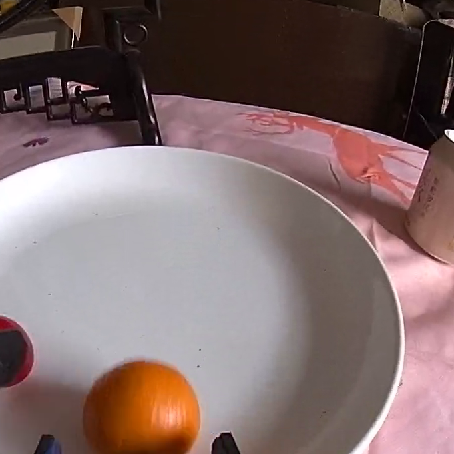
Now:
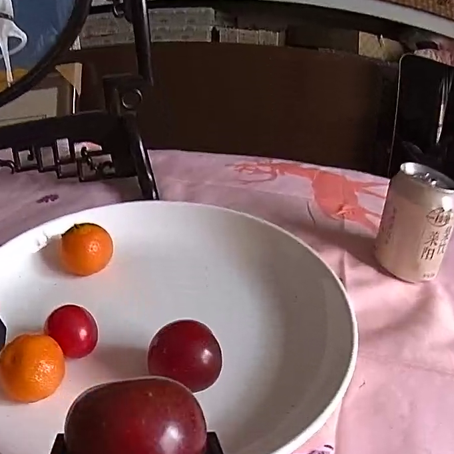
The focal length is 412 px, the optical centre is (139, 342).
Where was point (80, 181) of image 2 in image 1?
[73, 124]
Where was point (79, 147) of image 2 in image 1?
[73, 87]
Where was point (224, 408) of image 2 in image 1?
[242, 404]
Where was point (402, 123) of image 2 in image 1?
[419, 90]
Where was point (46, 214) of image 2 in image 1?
[32, 159]
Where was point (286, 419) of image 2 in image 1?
[318, 434]
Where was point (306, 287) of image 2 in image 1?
[339, 262]
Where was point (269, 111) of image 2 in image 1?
[280, 65]
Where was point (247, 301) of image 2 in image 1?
[267, 272]
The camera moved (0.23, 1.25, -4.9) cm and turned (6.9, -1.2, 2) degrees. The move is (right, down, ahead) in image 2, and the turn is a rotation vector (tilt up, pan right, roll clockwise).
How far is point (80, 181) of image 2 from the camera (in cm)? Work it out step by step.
Same point in image 1: (73, 124)
Lens distortion: too large to triangulate
Depth ≈ 44.5 cm
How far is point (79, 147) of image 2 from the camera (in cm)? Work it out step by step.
Same point in image 1: (73, 87)
Lens distortion: too large to triangulate
Depth ≈ 42.5 cm
